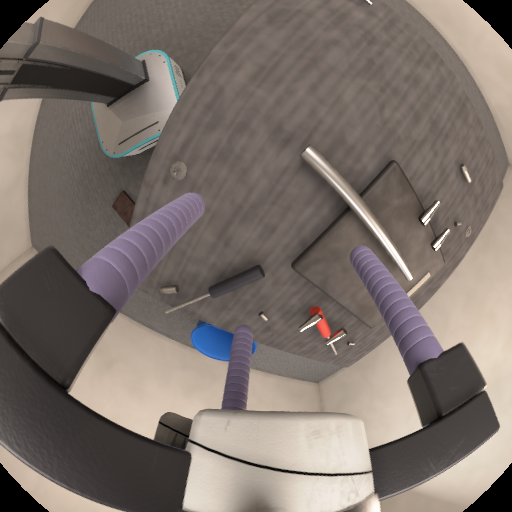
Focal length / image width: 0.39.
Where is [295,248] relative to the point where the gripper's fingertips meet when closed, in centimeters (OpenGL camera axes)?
(7.5, 2.5, -26.8)

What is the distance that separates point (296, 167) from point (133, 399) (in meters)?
1.897

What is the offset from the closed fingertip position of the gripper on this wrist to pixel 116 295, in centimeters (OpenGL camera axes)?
(-4.3, -0.1, 10.0)

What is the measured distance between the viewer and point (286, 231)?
1.280 ft

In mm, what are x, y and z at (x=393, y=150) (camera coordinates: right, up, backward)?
(276, 212, -291)

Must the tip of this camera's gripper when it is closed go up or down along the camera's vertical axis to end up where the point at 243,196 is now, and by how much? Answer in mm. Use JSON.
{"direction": "up", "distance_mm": 120}

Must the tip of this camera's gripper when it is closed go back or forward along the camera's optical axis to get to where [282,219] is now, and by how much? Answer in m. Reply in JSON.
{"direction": "forward", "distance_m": 0.237}

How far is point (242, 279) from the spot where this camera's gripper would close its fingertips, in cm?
28.1

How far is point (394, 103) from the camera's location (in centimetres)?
24.0

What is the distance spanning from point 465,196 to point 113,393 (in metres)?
2.290

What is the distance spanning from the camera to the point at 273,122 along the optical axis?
0.942 feet

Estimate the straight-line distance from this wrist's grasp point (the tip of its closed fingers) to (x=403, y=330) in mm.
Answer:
97

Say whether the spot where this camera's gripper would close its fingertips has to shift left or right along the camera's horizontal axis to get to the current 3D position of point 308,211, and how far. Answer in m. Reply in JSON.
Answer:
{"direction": "right", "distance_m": 0.094}

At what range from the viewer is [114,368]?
3.985 feet

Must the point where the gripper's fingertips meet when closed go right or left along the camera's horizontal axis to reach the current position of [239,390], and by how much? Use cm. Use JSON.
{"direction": "left", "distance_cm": 1.9}

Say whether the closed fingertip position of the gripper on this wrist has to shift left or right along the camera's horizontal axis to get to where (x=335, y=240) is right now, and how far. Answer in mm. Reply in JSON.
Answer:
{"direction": "right", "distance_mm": 150}

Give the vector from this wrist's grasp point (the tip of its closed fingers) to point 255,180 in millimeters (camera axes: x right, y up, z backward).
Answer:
(-9, 146, -201)

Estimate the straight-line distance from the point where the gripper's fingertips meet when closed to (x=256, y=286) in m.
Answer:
0.326

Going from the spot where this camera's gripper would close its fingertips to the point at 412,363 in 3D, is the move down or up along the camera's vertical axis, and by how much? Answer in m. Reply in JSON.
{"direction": "down", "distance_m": 0.031}

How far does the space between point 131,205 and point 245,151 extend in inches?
43.88
